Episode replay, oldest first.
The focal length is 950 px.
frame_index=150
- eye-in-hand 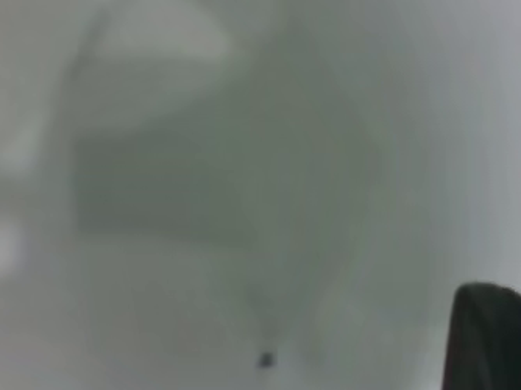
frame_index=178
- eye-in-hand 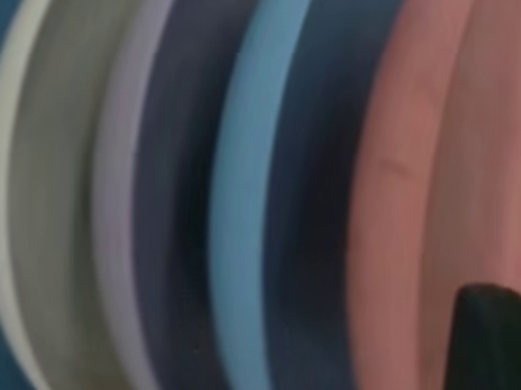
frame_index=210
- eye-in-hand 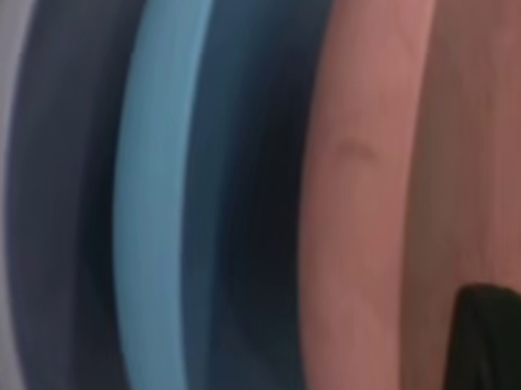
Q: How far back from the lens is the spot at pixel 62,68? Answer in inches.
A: 7.9 inches.
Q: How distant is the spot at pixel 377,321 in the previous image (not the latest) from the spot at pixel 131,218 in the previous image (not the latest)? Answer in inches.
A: 2.6 inches.
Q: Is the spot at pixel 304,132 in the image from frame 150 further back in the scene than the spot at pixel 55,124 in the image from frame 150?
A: Yes.
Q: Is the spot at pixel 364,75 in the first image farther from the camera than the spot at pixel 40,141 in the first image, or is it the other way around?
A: The spot at pixel 364,75 in the first image.
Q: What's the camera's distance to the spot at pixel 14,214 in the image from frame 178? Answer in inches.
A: 10.0 inches.
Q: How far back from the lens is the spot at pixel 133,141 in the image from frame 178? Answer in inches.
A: 9.5 inches.
